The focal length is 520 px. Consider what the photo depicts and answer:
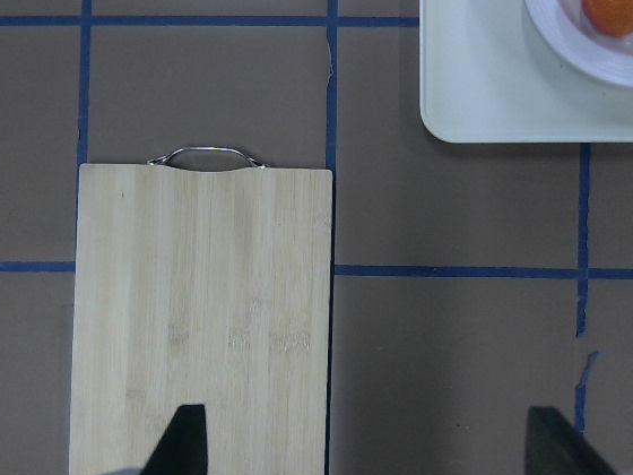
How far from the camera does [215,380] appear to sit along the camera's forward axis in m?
0.489

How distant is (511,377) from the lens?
1.610 ft

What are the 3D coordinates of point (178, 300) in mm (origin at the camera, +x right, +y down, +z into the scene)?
(-130, 59, 492)

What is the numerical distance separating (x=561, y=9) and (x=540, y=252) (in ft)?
0.756

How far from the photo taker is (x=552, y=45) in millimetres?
493

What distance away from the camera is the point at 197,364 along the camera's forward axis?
1.608ft

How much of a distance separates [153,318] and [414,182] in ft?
0.912

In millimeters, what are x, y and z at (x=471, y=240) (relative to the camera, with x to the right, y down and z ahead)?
(146, 3, 496)

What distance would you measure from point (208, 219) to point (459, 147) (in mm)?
247

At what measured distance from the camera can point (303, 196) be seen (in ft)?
1.621

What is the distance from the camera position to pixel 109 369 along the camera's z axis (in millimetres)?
491

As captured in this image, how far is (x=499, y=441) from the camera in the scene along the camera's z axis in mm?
491

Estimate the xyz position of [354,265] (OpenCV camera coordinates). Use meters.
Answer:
(0.036, 0.026, 0.498)

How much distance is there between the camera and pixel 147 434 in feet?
1.602

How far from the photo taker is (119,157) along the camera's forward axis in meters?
0.503

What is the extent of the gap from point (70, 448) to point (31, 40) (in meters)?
0.393

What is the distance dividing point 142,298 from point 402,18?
1.186 ft

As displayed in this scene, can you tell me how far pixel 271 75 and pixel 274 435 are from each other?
34.1 centimetres
